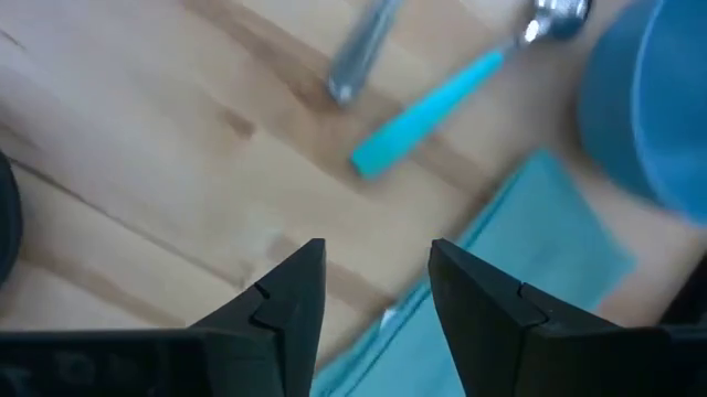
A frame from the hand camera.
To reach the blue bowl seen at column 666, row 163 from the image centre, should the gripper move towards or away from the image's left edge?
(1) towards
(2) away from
(2)
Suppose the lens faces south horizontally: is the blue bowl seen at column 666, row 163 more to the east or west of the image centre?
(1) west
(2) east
(1)
